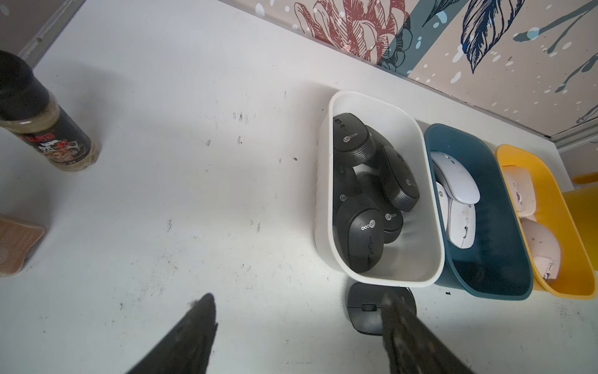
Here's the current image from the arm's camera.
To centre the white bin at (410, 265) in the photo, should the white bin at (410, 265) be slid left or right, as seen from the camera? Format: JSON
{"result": "left"}
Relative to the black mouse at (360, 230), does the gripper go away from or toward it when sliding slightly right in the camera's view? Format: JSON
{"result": "toward"}
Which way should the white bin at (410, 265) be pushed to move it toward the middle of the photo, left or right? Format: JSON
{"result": "left"}
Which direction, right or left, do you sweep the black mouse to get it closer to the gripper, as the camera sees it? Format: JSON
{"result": "left"}
